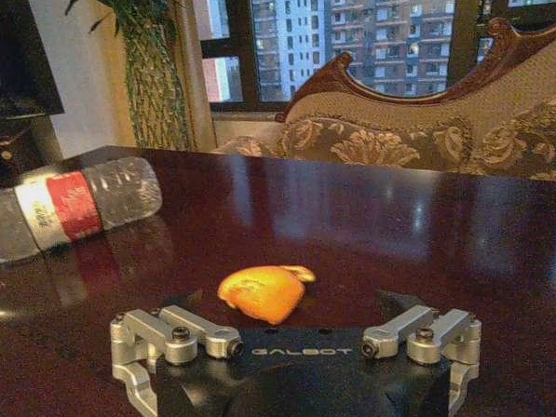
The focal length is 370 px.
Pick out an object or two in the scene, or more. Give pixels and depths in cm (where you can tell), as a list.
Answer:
- clear bottle (61,205)
- orange scrap (264,293): 21.4 cm

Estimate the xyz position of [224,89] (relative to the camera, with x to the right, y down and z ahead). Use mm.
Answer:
(-359, -808, 2472)

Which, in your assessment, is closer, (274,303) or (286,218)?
(274,303)

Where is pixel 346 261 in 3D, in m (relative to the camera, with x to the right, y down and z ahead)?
(0.052, 0.040, 0.275)

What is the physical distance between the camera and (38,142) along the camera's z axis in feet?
6.585

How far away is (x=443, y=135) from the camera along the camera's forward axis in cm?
122.0

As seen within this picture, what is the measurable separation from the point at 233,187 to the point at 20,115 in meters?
1.828

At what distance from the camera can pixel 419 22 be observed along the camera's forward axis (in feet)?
6.077

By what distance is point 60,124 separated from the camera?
1.993 m

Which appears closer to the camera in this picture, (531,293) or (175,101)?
(531,293)

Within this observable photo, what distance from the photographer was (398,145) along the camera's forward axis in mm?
1256

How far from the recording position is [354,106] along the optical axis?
1433 mm

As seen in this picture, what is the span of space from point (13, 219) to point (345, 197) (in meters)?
0.301

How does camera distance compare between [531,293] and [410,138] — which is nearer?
[531,293]

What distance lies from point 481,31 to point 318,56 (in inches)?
32.64

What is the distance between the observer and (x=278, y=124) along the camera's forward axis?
1614 mm

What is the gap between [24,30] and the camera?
1.615 metres

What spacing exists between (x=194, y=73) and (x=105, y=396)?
7.469 feet
